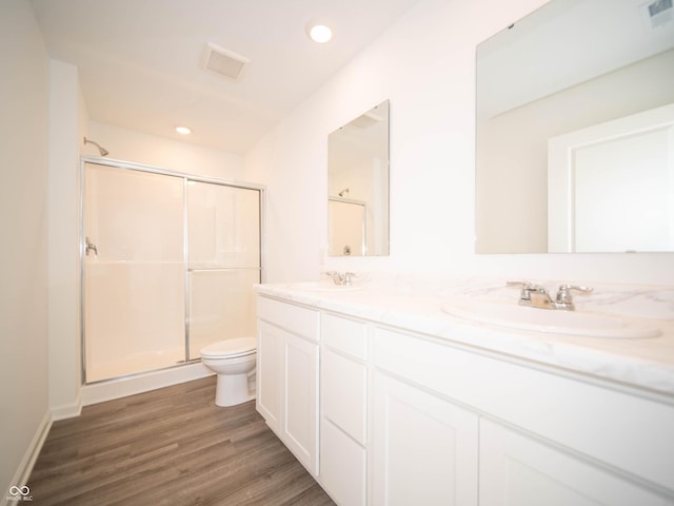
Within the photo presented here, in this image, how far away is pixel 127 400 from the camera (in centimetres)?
207

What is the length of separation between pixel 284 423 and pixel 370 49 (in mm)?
2252

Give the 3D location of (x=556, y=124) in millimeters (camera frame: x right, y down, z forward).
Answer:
(812, -473, 985)

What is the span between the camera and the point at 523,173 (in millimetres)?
1071

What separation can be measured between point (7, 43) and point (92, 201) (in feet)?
5.49

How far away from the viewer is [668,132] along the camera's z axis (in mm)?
759

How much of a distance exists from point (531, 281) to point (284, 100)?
7.40 ft

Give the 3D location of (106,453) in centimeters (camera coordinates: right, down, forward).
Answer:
(-127, 110, 147)

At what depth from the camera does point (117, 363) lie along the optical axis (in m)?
2.58

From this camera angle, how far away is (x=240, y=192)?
2.96 m

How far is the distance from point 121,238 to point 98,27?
185cm

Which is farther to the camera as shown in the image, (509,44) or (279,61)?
(279,61)

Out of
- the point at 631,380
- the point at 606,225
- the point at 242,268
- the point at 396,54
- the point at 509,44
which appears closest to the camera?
the point at 631,380

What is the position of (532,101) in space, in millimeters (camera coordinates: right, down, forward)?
(767, -593, 1046)

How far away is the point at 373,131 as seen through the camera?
167 centimetres

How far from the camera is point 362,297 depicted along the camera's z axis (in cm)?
123

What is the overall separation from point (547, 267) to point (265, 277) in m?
2.47

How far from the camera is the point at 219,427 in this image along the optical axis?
1.70m

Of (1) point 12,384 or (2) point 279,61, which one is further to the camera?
(2) point 279,61

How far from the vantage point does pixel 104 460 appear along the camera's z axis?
1.42 m

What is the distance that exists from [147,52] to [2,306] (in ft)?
5.47

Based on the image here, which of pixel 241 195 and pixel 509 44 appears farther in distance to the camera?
pixel 241 195

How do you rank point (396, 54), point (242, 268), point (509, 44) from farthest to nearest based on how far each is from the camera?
point (242, 268) > point (396, 54) > point (509, 44)
